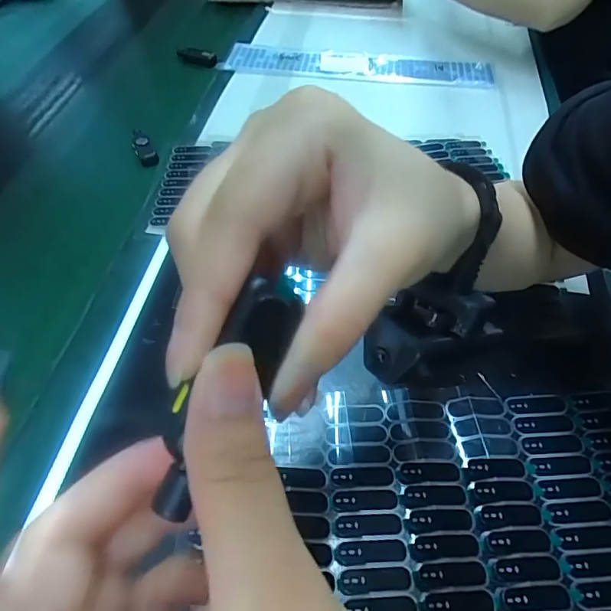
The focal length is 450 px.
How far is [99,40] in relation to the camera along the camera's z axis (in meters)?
1.166

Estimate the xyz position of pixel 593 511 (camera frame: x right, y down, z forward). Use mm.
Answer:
(166, 119, 259)

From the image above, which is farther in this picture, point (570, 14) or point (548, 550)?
point (570, 14)

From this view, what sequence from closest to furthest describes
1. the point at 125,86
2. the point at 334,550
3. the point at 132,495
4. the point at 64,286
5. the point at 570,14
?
the point at 132,495
the point at 334,550
the point at 570,14
the point at 125,86
the point at 64,286

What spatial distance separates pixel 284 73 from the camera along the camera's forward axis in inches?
21.74

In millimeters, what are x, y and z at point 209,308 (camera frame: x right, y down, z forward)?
(-21, 1, 98)

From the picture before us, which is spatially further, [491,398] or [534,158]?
[491,398]

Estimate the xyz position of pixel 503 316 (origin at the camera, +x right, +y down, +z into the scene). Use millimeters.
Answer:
(150, 8, 341)

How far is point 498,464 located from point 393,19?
65.2 centimetres

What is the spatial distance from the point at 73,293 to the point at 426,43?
58.72 inches

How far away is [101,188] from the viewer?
138.9cm

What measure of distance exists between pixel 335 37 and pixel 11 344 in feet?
4.950

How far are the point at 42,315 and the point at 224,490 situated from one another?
5.977 ft

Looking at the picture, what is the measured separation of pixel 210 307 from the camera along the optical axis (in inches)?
3.84

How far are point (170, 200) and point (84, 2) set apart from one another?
985 mm

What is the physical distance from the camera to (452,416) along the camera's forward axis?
29.0 centimetres

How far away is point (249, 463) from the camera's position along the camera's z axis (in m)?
0.087

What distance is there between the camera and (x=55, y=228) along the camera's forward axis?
154.4cm

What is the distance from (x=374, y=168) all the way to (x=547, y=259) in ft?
0.697

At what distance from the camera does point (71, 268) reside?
1615mm

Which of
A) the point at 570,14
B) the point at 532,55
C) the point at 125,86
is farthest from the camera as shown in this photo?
the point at 125,86

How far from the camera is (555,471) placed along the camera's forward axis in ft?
0.892

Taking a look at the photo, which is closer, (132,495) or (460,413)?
(132,495)
